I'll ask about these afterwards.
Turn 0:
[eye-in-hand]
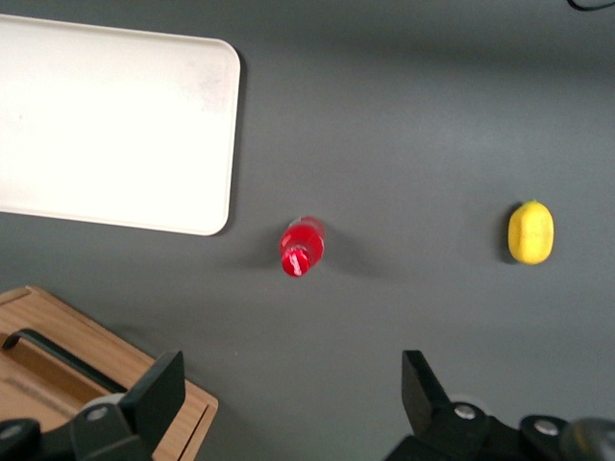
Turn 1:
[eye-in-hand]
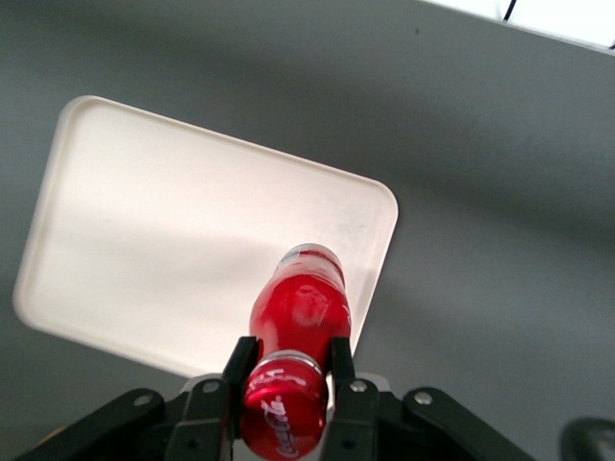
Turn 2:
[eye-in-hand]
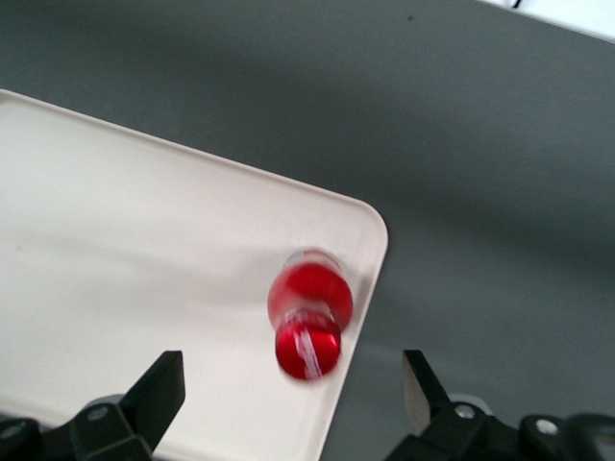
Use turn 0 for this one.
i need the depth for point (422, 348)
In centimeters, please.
56.3

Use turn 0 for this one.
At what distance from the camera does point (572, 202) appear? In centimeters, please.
52.9

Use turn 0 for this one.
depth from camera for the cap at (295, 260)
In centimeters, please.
36.0

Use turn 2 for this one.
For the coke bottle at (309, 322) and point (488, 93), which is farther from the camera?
point (488, 93)

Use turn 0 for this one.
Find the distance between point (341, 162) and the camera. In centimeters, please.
52.4

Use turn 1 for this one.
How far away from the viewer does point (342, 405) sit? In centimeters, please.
9.8

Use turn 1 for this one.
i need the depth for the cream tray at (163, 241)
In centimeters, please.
41.4

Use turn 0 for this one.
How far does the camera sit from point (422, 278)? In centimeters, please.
54.6

